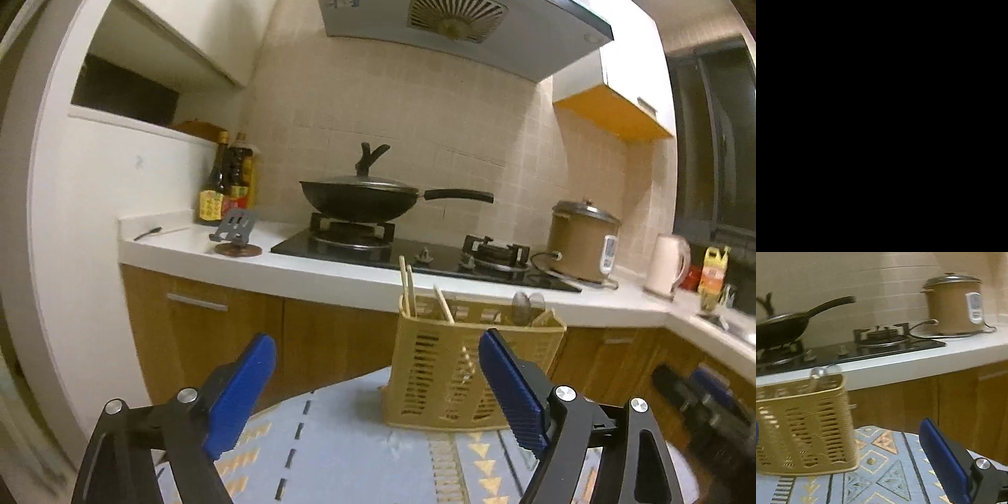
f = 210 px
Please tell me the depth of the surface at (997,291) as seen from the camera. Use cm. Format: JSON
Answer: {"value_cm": 110.0}
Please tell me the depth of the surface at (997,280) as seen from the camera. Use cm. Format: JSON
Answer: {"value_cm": 106.4}
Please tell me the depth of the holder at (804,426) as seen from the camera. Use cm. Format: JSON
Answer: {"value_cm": 26.9}
